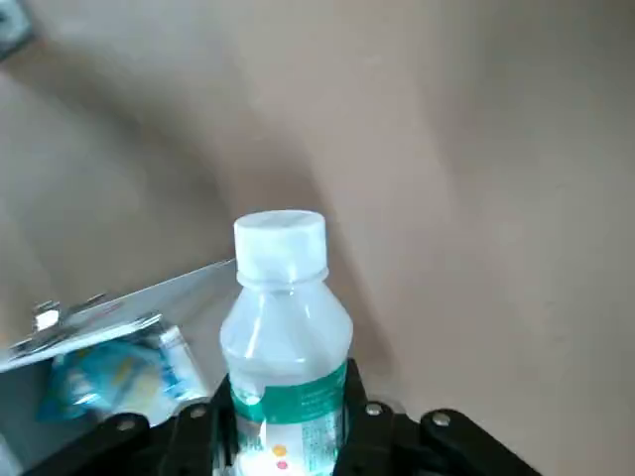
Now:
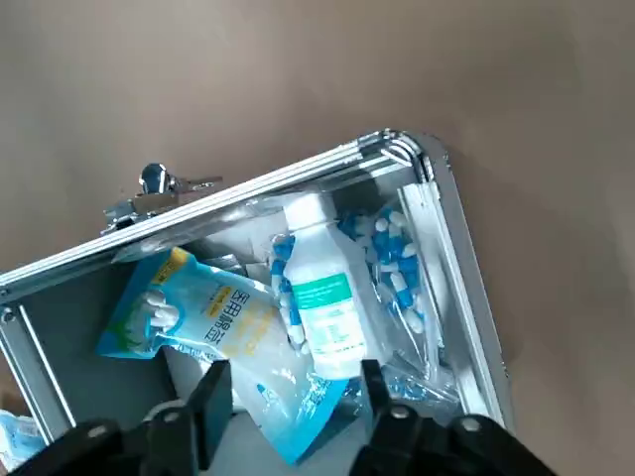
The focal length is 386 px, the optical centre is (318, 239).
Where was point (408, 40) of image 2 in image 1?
[231, 183]
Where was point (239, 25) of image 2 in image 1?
[119, 166]
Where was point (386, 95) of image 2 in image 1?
[224, 219]
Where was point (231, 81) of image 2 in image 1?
[120, 205]
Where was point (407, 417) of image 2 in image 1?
on the gripper
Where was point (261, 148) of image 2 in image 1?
[148, 251]
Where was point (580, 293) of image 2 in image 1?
[366, 347]
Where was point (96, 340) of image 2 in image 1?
[36, 405]
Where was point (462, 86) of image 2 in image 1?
hidden
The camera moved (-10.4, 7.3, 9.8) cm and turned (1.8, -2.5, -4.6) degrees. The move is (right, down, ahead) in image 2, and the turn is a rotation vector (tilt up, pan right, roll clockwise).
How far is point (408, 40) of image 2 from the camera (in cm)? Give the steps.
Match in image 1: (231, 183)
Lens distortion: small
Corrected for the turn = (231, 183) rotated by (-1.8, 2.5, 4.6) degrees = (253, 190)
Shift in x = 253 - 408 = -155 px
Pixels from centre = 253 - 318 = -65 px
Depth = (focal length * move right - pixels from centre * move ahead) / shift = (386 * (-10.4) - (-65) * 9.8) / (-155) = (-4014.4 - (-637)) / (-155) = -3377.4 / (-155) = 21.8 cm
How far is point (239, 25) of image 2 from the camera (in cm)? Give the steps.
Match in image 1: (119, 166)
Lens distortion: small
Corrected for the turn = (119, 166) rotated by (-1.8, 2.5, 4.6) degrees = (147, 165)
Shift in y = 165 - 25 = 140 px
Pixels from centre = 165 - 239 = -74 px
Depth = (focal length * move down - pixels from centre * move ahead) / shift = (386 * 7.3 - (-74) * 9.8) / 140 = (2817.8 - (-725.2)) / 140 = 3543 / 140 = 25.3 cm
